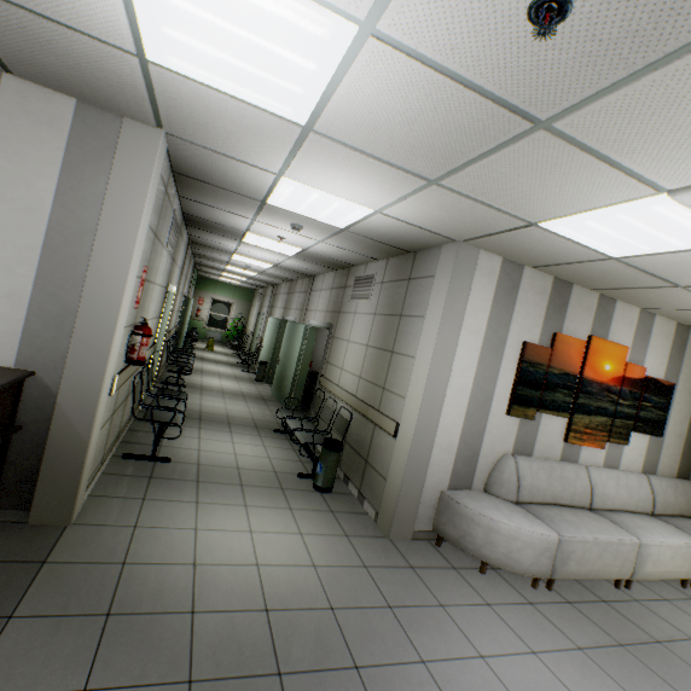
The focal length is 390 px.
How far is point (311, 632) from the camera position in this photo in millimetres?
2684

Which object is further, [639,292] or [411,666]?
[639,292]

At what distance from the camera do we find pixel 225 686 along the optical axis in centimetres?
216

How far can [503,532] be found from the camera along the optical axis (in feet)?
12.7

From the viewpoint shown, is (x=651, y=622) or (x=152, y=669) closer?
(x=152, y=669)

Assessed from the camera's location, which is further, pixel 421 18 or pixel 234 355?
pixel 234 355

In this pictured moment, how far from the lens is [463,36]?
1519 millimetres

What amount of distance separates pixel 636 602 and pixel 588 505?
3.30ft

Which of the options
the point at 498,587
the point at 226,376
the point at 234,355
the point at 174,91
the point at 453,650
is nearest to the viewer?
the point at 174,91

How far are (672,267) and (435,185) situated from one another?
237 centimetres

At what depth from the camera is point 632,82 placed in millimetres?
1565

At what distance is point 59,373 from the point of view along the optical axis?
9.98 feet

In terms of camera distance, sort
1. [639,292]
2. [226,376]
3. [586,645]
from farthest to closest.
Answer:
[226,376]
[639,292]
[586,645]

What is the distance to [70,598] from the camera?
8.10 ft

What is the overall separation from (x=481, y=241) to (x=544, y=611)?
3.53m

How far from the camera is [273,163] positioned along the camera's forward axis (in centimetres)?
321

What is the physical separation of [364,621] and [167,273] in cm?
527

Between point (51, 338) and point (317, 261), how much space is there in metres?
5.02

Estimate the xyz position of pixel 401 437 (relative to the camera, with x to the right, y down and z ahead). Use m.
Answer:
(0.62, 1.03, 4.36)

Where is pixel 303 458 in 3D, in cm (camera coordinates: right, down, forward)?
(-66, 176, 610)

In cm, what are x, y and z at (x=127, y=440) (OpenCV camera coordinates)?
(-290, 125, 514)

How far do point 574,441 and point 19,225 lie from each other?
20.1ft

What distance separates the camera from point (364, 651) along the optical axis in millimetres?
2633
